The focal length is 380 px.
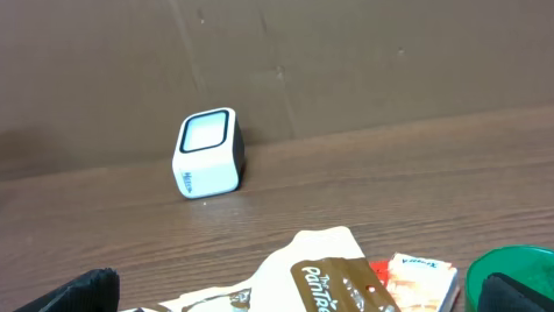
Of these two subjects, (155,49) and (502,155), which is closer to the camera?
(502,155)

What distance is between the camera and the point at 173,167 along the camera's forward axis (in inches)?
20.85

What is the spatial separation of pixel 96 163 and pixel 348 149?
0.53 meters

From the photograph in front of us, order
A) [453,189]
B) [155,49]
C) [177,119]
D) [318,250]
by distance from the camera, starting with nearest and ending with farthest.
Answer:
[318,250] → [453,189] → [155,49] → [177,119]

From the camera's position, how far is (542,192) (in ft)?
1.17

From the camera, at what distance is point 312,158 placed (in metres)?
0.56

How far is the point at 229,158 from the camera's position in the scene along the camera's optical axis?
0.51m

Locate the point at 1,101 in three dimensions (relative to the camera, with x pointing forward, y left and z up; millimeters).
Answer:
(777, 545, 108)

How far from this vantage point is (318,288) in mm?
263

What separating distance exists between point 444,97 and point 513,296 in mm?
529

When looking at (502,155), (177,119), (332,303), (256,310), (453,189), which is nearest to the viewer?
(332,303)

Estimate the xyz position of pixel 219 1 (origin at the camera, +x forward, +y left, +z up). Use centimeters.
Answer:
(57.2, 8.6, 23.3)

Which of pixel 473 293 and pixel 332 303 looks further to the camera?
pixel 332 303

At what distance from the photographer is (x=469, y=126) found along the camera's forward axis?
515mm

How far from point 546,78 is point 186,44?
54.2 centimetres

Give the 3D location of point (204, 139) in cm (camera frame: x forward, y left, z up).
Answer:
(54.4, 10.2, 2.4)

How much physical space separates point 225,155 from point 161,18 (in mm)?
263

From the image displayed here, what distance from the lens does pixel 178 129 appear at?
0.70 m

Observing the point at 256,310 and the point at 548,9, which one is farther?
the point at 548,9

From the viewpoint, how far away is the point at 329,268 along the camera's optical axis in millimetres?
280

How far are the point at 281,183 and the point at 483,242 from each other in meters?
0.27

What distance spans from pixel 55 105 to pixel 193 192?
402 mm

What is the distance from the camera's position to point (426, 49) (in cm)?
52.8
